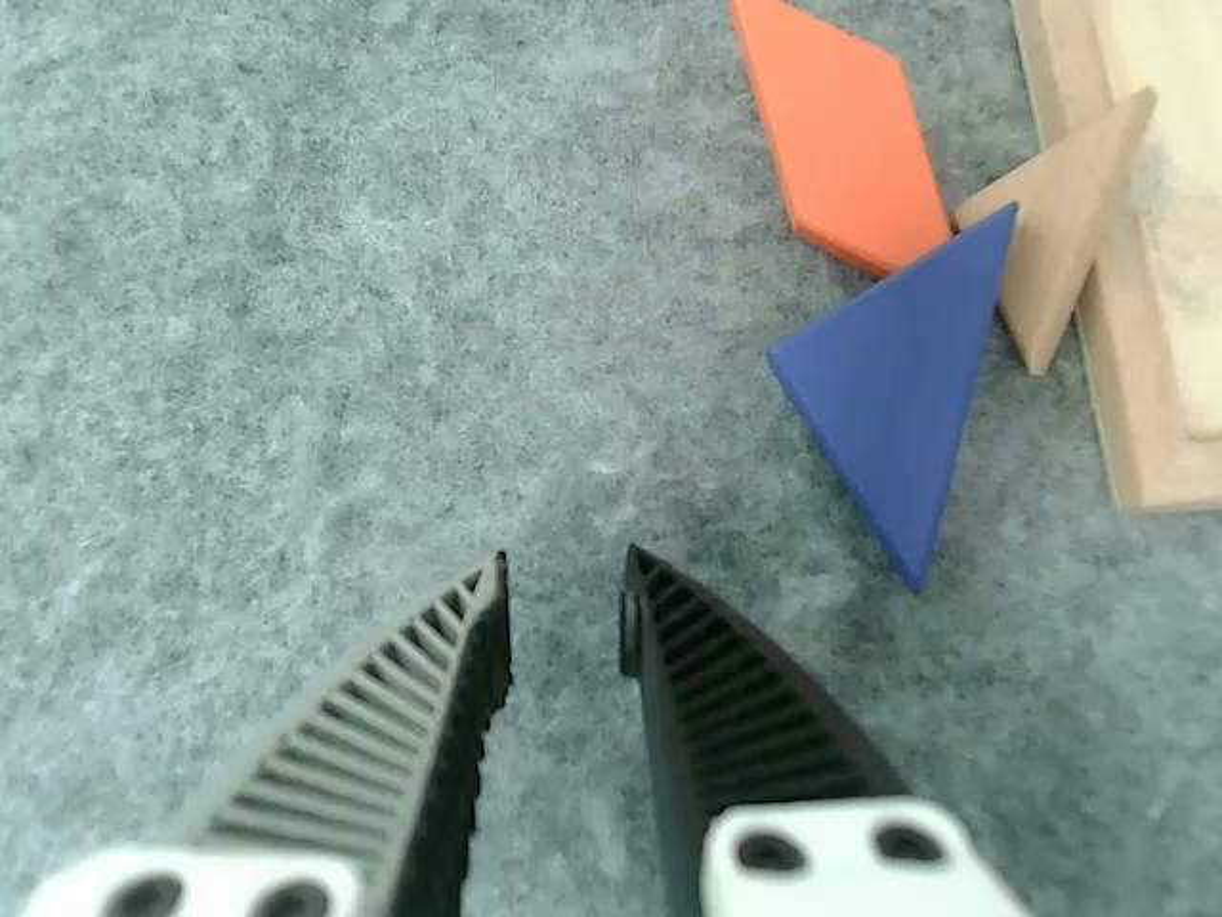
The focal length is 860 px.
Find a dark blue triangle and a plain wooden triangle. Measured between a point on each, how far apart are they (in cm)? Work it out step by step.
Dark blue triangle: pixel (907, 381), depth: about 14.3 cm
Plain wooden triangle: pixel (1060, 239), depth: about 14.6 cm
Difference in the image plane: about 3.6 cm
Depth difference = 14.6 - 14.3 = 0.3 cm
Straight-line distance = sqrt(difference in the image plane^2 + depth difference^2) = sqrt(3.6^2 + 0.3^2) = 3.6 cm
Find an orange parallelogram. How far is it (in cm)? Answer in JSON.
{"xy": [842, 123], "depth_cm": 15.6}
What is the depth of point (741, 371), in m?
0.158
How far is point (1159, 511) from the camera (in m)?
0.145
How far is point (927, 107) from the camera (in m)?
0.169
